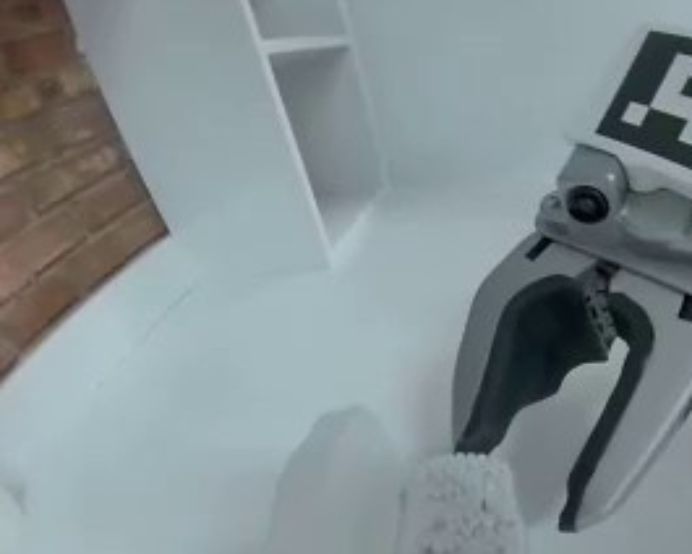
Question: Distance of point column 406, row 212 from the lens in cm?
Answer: 59.2

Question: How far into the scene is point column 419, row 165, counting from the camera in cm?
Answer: 68.7

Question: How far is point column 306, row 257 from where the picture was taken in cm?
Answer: 50.2

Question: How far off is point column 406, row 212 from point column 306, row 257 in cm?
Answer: 17.8

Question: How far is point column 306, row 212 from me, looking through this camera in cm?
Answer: 47.1

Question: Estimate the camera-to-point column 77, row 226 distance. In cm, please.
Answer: 50.2

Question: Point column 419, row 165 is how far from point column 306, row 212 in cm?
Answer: 29.8

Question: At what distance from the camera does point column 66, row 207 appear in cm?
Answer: 49.1

